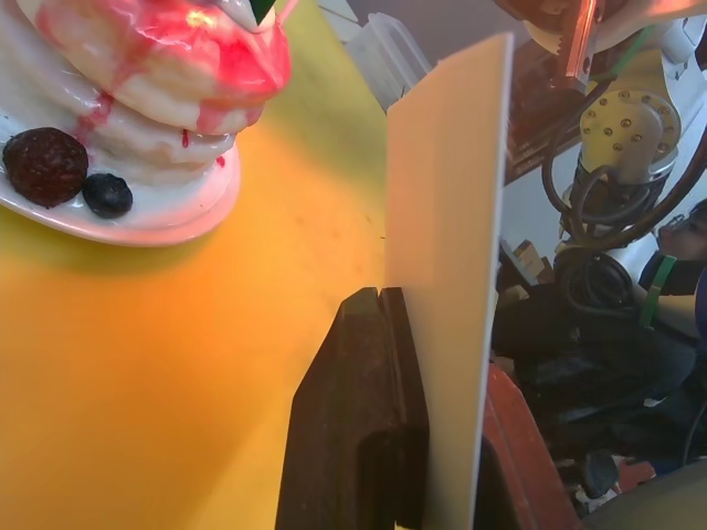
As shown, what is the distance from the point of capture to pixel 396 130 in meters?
0.105

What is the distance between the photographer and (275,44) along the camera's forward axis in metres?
0.137

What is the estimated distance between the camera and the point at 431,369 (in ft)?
0.199

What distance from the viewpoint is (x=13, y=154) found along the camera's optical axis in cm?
10.5

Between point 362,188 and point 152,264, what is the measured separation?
18.3 cm

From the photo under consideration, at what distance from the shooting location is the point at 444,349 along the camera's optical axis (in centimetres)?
5.7

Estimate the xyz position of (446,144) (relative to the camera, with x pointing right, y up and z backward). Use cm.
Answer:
(1.3, 1.7, -6.1)

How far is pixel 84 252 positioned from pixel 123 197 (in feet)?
0.076

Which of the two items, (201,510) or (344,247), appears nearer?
(201,510)

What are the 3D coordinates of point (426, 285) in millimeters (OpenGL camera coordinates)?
(10, -3, -63)

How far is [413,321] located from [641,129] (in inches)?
10.28

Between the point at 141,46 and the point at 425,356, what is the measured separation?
0.322 ft

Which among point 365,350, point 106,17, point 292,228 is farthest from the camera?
point 292,228

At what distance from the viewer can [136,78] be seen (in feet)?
0.354

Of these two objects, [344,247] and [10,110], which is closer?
[10,110]

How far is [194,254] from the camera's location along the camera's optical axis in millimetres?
162

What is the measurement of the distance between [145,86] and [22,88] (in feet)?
0.102

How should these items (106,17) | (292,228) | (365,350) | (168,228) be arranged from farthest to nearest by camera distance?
(292,228), (168,228), (106,17), (365,350)

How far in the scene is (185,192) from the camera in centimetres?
14.8

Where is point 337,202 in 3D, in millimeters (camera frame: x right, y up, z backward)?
(-11, 39, -265)

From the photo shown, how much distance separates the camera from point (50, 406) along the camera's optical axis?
0.102 metres

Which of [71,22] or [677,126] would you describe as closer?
[71,22]

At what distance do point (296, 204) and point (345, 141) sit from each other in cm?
11.1
